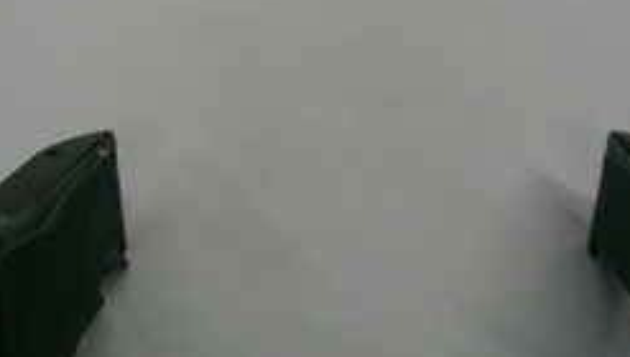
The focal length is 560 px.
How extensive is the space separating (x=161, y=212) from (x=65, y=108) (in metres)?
0.032

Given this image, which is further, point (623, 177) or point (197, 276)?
point (197, 276)

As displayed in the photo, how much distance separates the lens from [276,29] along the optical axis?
0.398ft

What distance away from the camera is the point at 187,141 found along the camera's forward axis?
111 millimetres

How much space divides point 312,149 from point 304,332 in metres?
0.035

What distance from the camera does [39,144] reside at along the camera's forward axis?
0.111 m

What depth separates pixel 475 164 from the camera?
0.361 feet

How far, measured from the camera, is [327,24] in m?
0.122

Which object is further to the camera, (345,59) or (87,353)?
(345,59)

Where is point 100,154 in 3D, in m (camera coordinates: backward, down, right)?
(-0.080, -0.004, -0.031)

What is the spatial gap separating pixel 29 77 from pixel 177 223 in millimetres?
48

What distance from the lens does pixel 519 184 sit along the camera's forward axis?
109 millimetres

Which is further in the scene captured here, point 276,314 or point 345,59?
point 345,59

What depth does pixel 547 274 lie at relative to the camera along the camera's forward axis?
0.102 m

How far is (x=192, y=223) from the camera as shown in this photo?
0.104 m

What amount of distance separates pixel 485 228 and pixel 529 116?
0.027 meters

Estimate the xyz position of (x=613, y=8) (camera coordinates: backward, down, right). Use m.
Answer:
(-0.126, -0.039, 0.069)

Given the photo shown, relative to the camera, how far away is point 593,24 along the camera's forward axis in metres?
0.124

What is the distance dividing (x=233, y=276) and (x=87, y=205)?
0.106 ft

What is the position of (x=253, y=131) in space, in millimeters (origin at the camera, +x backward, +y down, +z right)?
(-112, -10, -12)

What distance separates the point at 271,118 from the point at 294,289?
3.5cm
